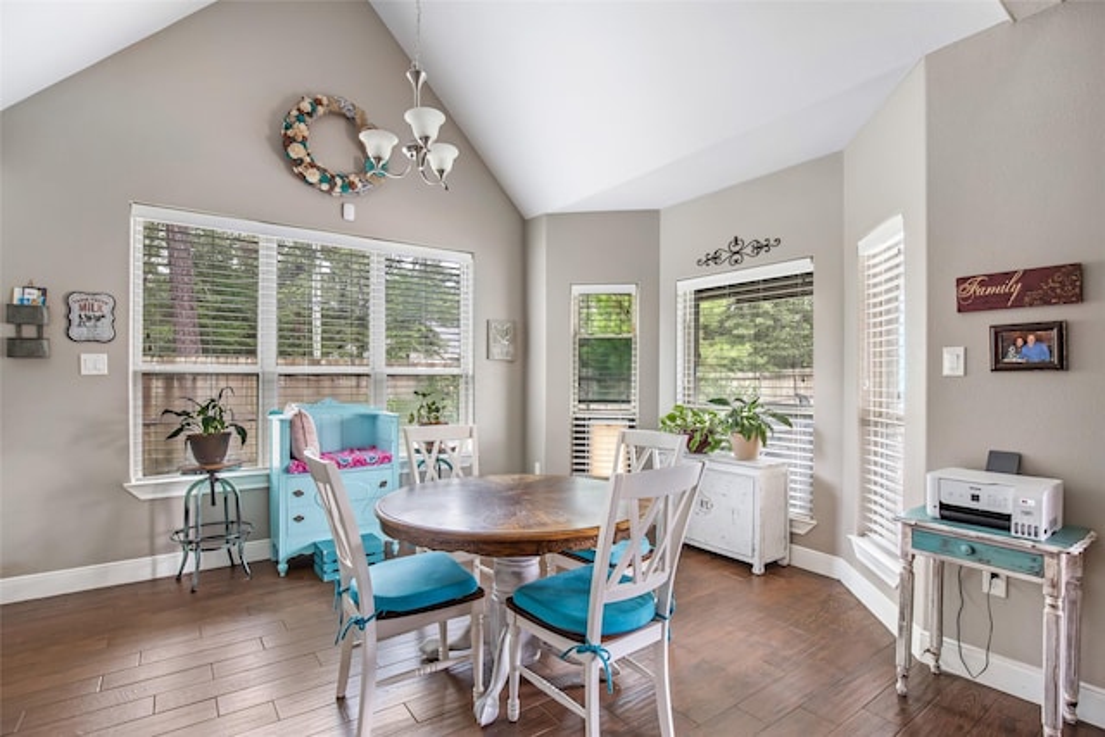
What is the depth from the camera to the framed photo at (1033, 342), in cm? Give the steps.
Opposite edges: (990, 346), (1066, 345)
Physical size across the view ~ 31.5 cm
Apparent size = sqrt((1066 - 990)**2 + (346 - 345)**2) = 76 px
Focal length ~ 560 px
Distance = focal length * physical size / apparent size = 560 * 31.5 / 76 = 232.1 cm
